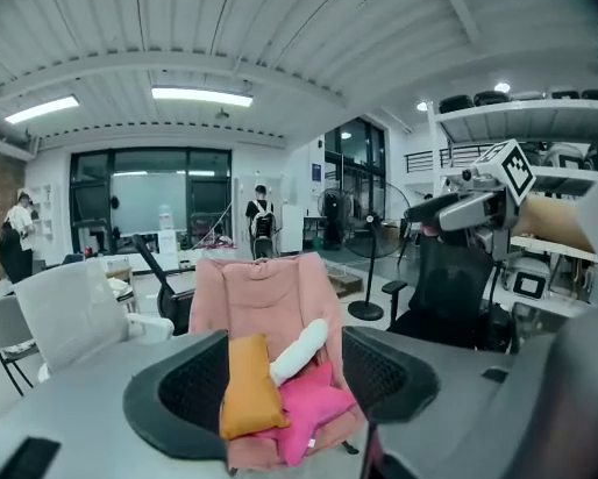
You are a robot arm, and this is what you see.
### Which of these is closer to the viewer: the point at (x=272, y=134) or the point at (x=246, y=116)?
The nearer one is the point at (x=246, y=116).

### How far is the point at (x=424, y=265) from where the picture was taken?
About 107 centimetres from the camera.

### Is the point at (x=141, y=278) nearer the camera than the point at (x=291, y=172), or is it the reverse?
It's the point at (x=141, y=278).

### If I'm looking through this camera, how far away is the point at (x=235, y=212)?
It's roughly 340 centimetres from the lens.

